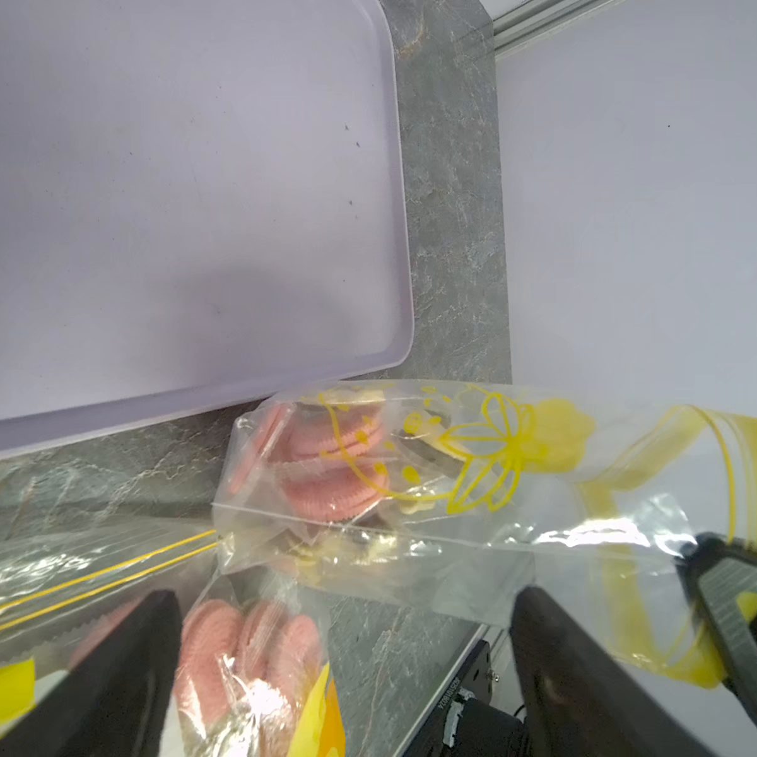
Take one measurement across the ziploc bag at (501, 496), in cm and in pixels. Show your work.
Actual size ≈ 16.6 cm
Opposite edges: (233, 431), (694, 543)
Size in pixels = √((694 − 233)² + (543 − 431)²) = 474 px
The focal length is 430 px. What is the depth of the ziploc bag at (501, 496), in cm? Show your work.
Depth = focal length × actual size / size in pixels = 430 × 16.6 / 474 = 15.1 cm
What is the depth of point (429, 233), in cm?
41.6
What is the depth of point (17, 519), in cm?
15.7
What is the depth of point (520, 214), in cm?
62.6
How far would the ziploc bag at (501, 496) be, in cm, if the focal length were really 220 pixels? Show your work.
Depth = focal length × actual size / size in pixels = 220 × 16.6 / 474 = 7.7 cm
